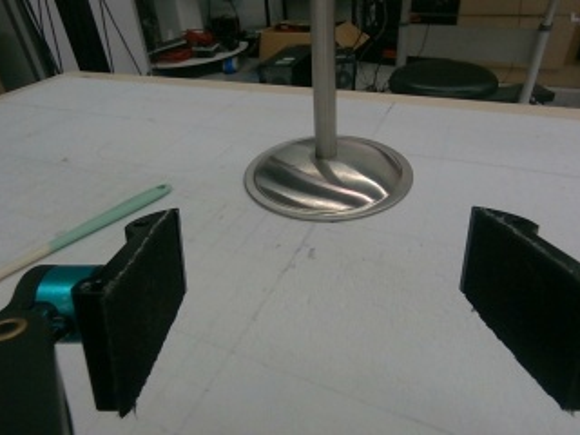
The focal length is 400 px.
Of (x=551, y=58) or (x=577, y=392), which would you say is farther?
(x=551, y=58)

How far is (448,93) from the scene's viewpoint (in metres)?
1.107

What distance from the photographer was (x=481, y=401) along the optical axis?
0.591 ft

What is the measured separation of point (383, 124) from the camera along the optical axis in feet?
1.434

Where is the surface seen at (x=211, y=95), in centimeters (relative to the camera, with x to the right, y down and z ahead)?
(-11.3, -17.5, 56.0)

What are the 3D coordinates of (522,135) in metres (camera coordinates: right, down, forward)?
(0.230, -0.082, 0.392)

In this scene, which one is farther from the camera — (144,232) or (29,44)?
(29,44)

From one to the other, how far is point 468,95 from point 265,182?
0.975m

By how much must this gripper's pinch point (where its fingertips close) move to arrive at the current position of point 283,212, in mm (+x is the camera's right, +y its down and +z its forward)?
(-12, -10, 194)

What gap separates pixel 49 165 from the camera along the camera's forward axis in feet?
1.343

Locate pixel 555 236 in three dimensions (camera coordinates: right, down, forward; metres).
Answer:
(0.179, 0.013, 0.268)

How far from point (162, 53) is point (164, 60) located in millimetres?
87

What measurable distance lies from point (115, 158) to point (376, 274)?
1.001ft

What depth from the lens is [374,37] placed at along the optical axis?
283.7 centimetres

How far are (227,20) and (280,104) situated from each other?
3.218 m

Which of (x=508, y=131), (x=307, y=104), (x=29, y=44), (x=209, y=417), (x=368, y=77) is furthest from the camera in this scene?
(x=368, y=77)

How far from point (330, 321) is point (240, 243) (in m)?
0.094

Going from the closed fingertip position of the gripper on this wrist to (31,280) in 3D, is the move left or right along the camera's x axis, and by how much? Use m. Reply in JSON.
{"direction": "left", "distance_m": 0.057}

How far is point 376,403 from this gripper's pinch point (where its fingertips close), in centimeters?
11.1

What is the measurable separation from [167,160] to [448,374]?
12.52 inches

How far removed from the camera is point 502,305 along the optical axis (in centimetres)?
8.8

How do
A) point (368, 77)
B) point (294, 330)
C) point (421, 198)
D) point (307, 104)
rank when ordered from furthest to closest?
point (368, 77)
point (307, 104)
point (421, 198)
point (294, 330)

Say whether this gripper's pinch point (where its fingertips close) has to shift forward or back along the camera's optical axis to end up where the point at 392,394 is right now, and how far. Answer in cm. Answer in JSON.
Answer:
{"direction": "forward", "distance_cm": 7.3}

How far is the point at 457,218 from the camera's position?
0.953 ft

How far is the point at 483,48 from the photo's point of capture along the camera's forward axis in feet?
5.914

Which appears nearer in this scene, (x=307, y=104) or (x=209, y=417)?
(x=209, y=417)

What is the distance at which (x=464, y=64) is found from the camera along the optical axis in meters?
1.269
